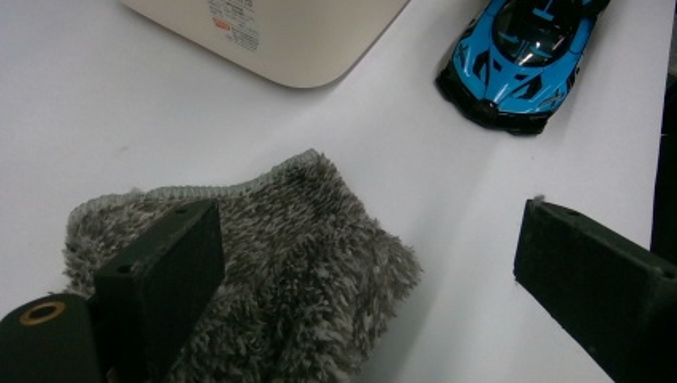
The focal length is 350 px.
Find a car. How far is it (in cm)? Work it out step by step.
Position in the image: (506, 77)
Endpoints: (470, 25), (576, 78)
Size in the image = √((576 - 470)² + (78 - 25)²) = 119 px
Physical size ≈ 6.7 cm
Depth = focal length × physical size / size in the image = 350 × 6.7 / 119 = 19.7 cm
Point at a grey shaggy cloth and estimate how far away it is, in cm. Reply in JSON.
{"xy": [323, 272], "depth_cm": 10.0}
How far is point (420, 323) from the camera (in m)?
0.147
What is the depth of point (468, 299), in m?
0.153
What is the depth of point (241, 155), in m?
0.178
